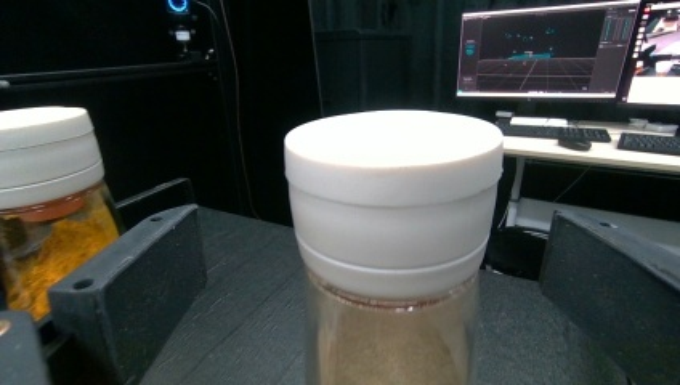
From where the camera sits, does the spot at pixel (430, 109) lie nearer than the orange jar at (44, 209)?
no
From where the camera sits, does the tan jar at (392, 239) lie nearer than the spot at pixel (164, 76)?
yes
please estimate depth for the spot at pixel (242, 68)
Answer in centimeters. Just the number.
123
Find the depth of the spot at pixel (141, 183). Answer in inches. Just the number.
43
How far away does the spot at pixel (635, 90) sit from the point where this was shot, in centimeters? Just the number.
149
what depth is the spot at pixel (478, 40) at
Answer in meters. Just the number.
1.75
